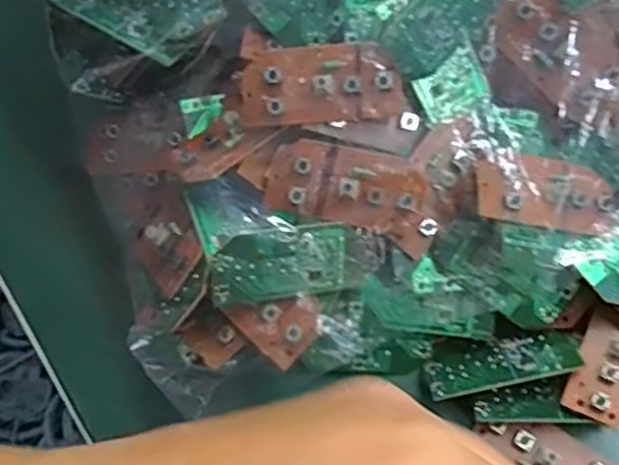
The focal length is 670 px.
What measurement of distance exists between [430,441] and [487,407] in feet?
0.501

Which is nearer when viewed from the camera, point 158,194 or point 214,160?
point 214,160

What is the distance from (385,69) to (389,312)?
0.097m

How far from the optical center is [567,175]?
10.42 inches

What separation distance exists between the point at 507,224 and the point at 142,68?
0.528 ft

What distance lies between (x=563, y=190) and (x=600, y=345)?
0.214ft

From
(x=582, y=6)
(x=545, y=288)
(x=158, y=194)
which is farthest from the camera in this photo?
(x=158, y=194)

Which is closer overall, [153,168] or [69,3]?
[69,3]

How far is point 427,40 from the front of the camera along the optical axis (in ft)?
0.844

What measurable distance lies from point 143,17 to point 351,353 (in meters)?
0.161

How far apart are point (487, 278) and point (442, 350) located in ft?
0.124

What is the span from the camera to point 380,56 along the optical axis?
255mm

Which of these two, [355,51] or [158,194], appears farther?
[158,194]

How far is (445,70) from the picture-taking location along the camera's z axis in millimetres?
270

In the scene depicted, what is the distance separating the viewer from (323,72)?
25.7cm

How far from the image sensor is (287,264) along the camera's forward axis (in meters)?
0.259

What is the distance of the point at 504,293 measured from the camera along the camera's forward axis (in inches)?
10.71

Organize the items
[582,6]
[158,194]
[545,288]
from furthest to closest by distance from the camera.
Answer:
[158,194] > [545,288] > [582,6]

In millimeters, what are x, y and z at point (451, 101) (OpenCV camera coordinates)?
(58, -53, 273)

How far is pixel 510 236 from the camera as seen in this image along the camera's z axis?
25.4 centimetres

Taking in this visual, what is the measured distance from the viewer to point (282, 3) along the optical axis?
0.909 ft

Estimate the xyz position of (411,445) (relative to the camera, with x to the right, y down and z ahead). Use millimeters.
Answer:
(19, 39, 123)

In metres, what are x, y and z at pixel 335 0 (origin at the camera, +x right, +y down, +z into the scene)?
(0.011, -0.094, 0.272)
